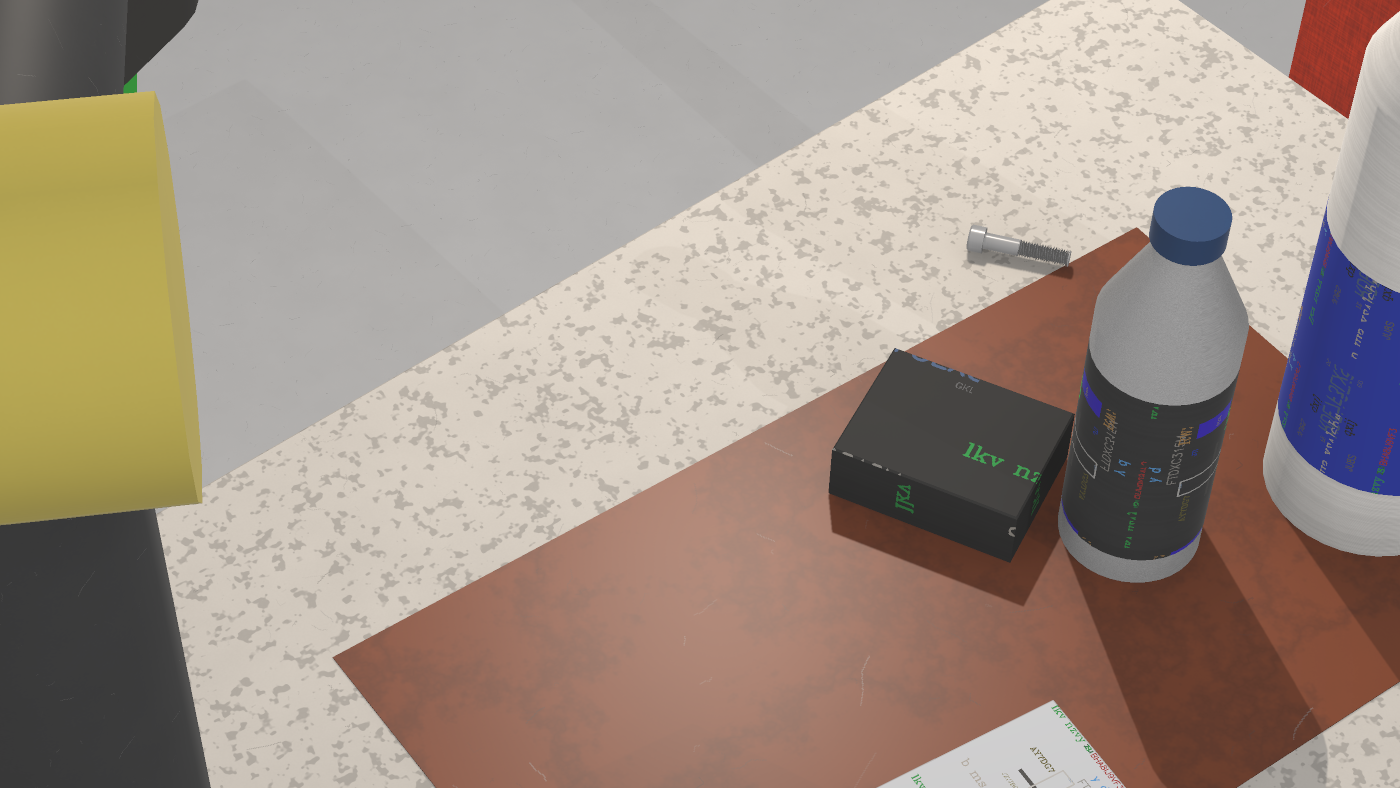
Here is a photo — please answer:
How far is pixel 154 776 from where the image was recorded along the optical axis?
751 millimetres

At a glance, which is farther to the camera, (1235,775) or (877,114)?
(877,114)

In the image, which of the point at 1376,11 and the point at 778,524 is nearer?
the point at 778,524

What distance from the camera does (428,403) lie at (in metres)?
1.308

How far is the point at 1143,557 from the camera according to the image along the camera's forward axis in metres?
1.236

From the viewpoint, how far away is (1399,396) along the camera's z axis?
1.188m

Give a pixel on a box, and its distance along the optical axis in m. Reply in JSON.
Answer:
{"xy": [951, 454], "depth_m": 1.254}

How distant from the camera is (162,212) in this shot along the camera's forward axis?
1.963 feet

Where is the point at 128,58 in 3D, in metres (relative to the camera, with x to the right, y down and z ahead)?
(-0.190, -0.112, 0.985)

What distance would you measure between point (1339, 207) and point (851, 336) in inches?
10.31

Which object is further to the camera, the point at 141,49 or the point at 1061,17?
the point at 1061,17

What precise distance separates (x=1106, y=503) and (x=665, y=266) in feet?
0.847

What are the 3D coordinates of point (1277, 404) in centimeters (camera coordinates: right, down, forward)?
(24.7, 0.4, 126.7)

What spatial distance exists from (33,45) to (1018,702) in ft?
2.131

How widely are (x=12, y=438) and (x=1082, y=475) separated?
0.697 metres

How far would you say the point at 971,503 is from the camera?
1.238 m

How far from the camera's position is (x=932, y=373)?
1.285 m

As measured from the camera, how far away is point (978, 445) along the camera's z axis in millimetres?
1258
